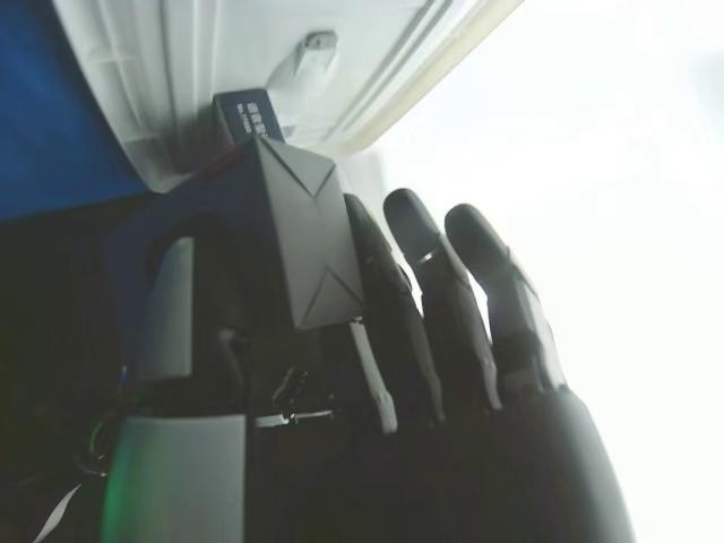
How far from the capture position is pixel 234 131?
24.8 cm
